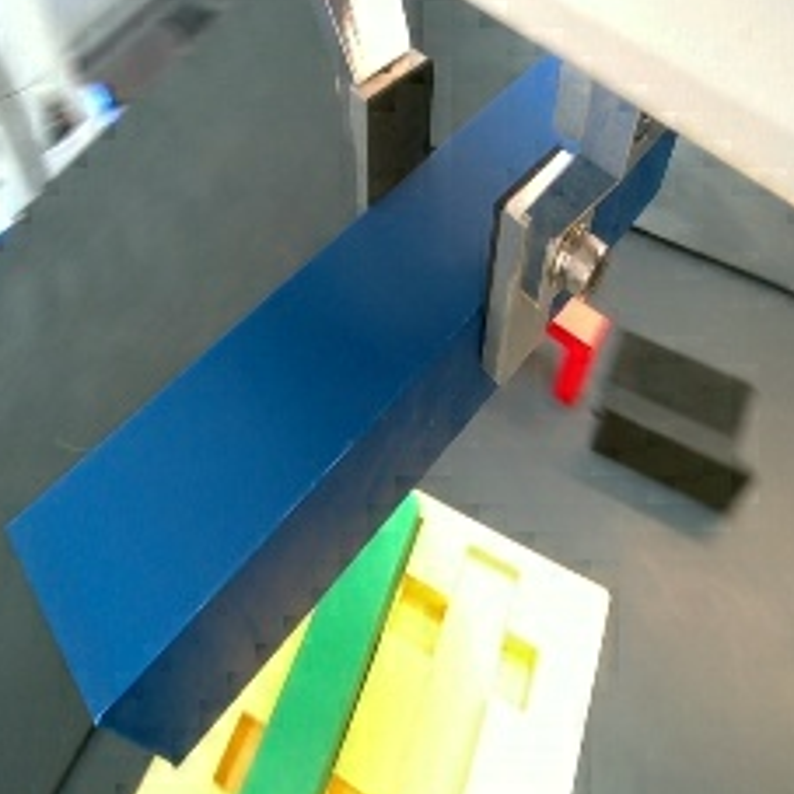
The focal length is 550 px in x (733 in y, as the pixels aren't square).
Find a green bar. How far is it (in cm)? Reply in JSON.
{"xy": [295, 764], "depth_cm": 29.7}
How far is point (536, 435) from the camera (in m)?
0.49
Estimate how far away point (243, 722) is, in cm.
33.7
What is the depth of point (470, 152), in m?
0.17
